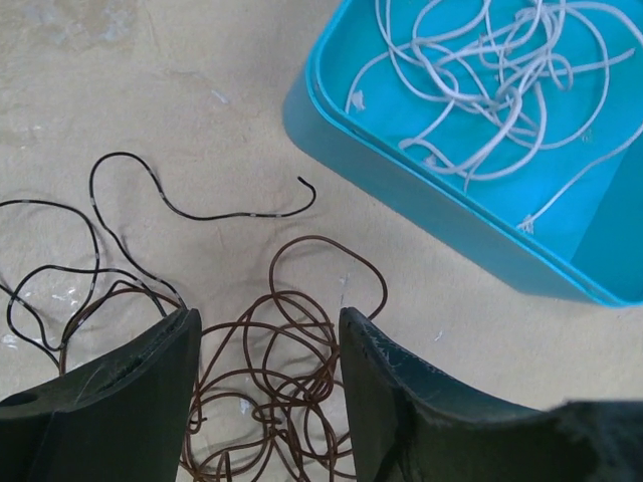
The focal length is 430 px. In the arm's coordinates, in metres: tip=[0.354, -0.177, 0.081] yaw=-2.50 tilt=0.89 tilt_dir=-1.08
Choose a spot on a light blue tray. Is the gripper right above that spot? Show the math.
Light blue tray: pixel (599, 255)
Spot straight below the gripper: (250, 301)
Offset right in the image ≈ 0.183 m
Offset up in the image ≈ 0.023 m
Image right, in the arm's axes = (cos(yaw), sin(yaw)) = (cos(-2.50), sin(-2.50)) = (-0.801, -0.598)
Image up, in the arm's axes = (-sin(yaw), cos(yaw)) = (0.598, -0.801)
Move = offset right · image right + offset up · image up = 0.183 · (-0.801, -0.598) + 0.023 · (0.598, -0.801) = (-0.133, -0.128) m
Target = tip + move = (0.354, -0.177) + (-0.133, -0.128) = (0.221, -0.305) m
Length of the move = √((-0.133)² + (-0.128)²) = 0.185 m
Lined up (within 0.02 m)? 0.185 ≥ 0.02, so no
